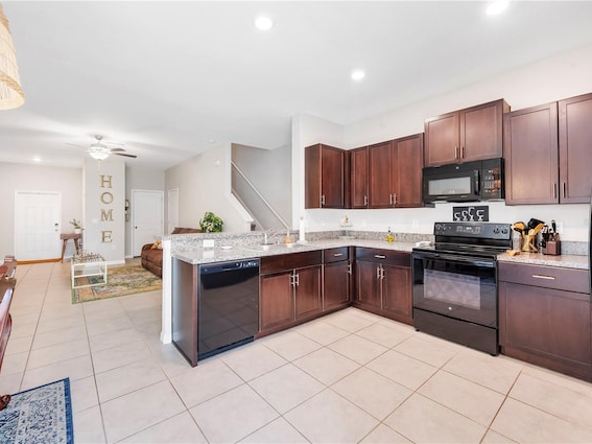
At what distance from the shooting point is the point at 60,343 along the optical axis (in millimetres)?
2802

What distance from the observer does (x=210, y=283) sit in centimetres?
247

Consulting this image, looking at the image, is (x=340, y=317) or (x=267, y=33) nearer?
(x=267, y=33)

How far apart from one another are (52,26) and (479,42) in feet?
12.0

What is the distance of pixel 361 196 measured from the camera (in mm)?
4109

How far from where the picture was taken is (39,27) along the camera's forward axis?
2229 mm

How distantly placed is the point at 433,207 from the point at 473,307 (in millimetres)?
1353

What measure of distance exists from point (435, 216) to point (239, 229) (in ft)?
11.9

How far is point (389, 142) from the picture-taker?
12.4ft

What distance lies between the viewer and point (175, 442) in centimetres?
159

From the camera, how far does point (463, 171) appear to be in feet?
9.98

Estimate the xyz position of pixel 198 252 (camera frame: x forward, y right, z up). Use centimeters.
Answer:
(286, -101, -31)

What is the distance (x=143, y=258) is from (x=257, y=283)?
16.3 feet

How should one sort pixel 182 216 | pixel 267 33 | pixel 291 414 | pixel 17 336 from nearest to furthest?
pixel 291 414 < pixel 267 33 < pixel 17 336 < pixel 182 216

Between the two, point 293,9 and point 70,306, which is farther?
point 70,306

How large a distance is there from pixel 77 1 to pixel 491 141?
377cm

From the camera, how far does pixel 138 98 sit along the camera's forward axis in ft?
11.9

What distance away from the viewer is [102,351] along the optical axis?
2644 millimetres

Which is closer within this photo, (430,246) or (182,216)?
(430,246)

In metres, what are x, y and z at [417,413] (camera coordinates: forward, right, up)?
(1.87, 0.80, -1.27)

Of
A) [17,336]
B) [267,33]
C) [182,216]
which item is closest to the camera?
[267,33]

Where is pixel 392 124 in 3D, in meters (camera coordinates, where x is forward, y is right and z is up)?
(4.09, 1.39, 1.41)

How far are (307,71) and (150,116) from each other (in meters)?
2.72
